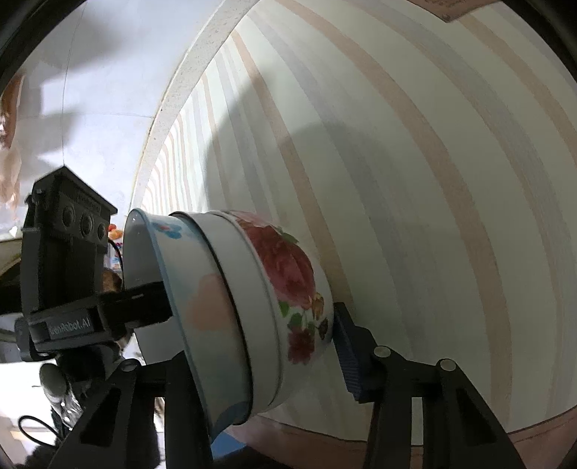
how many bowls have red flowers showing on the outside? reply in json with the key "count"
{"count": 1}

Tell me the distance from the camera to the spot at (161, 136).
Around 35.5 centimeters.

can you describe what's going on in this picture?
a black gripper is around some nested bowls, the outer one white with red flowers on it. they're over a pale surface with beige and grey stripes, and a shadow falls across it.

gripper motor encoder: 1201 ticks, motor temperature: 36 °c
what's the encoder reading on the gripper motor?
1201 ticks

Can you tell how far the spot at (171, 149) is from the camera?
Around 34.7 centimeters.

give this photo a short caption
gripper with nested floral bowls

